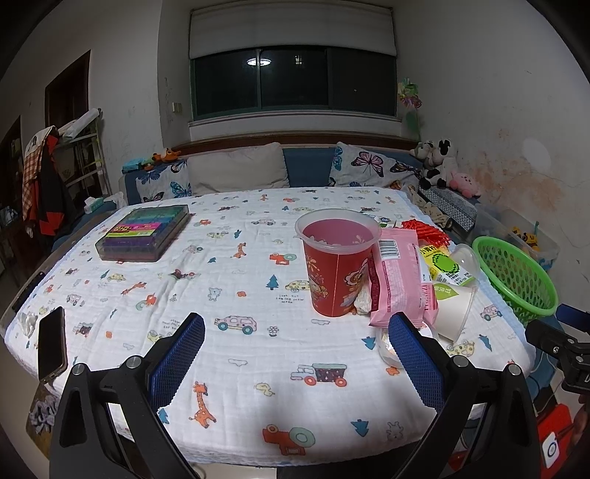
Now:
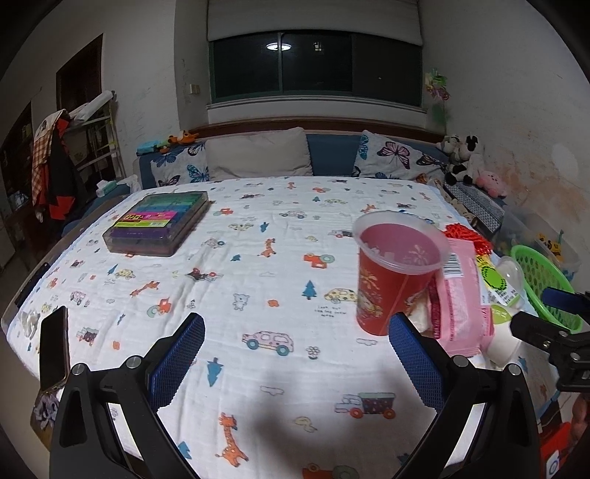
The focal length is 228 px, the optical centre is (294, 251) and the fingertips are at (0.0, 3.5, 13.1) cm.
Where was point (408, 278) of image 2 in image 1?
[340, 257]
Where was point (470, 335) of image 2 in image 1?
[408, 307]
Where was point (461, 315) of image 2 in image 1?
[397, 290]
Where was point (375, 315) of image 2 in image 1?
[323, 296]
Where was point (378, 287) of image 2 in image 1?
[318, 268]
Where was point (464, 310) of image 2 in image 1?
[400, 285]
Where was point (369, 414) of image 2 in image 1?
[321, 382]
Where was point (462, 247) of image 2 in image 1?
[404, 235]
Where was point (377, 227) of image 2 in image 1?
[320, 222]
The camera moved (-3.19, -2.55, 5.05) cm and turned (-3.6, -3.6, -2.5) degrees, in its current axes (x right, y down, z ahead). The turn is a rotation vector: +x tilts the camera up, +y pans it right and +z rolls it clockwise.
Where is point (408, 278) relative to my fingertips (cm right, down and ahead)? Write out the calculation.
Match in image 1: (340, 257)
Lens distortion: too large to triangulate
Depth ~ 15.9 cm
Right of the camera ~ 8.8 cm
Down from the camera ~ 2.1 cm
From the fingertips = (right, down, depth) - fingertips = (8.8, 2.1, 15.9) - (0.0, 3.5, 13.1) = (8.8, -1.4, 2.8) cm
Between the fingers? no
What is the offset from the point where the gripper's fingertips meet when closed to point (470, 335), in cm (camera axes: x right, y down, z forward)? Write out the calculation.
Match in image 1: (408, 307)
Lens distortion: too large to triangulate
Depth ~ 14.5 cm
Right of the camera ~ 15.5 cm
Down from the camera ~ 7.4 cm
From the fingertips = (right, down, depth) - fingertips = (15.5, 7.4, 14.5) - (0.0, 3.5, 13.1) = (15.5, 3.9, 1.4) cm
Between the fingers? no
